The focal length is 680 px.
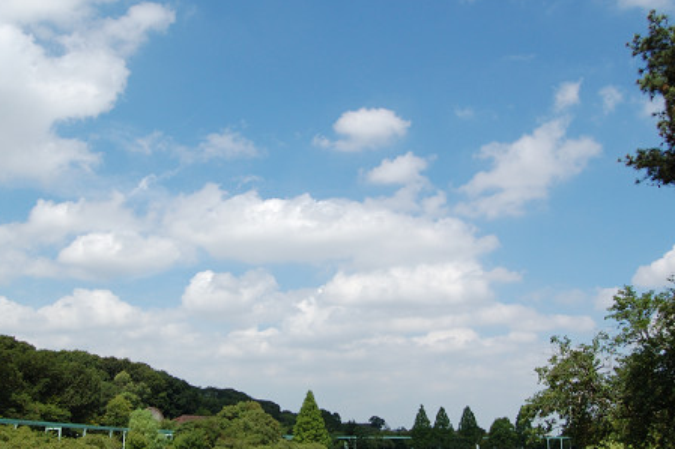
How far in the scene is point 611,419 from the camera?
21.5m

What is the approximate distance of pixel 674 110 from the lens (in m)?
14.6

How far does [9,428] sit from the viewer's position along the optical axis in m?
52.0

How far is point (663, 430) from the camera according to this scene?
19164 mm

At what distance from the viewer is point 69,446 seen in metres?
54.9

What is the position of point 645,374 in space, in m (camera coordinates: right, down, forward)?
(8.78, 4.29, 19.61)

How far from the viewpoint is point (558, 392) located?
23.0 meters

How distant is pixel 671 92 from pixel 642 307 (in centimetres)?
902

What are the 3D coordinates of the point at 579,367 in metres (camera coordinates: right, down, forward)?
(8.08, 4.78, 22.89)

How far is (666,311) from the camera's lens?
2023cm

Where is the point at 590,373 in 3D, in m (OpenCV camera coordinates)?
(8.33, 4.93, 22.65)

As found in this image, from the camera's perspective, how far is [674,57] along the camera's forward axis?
16.0 meters

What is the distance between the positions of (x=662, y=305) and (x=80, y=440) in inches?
2074

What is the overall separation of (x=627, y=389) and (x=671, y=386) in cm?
134

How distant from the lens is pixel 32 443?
157ft
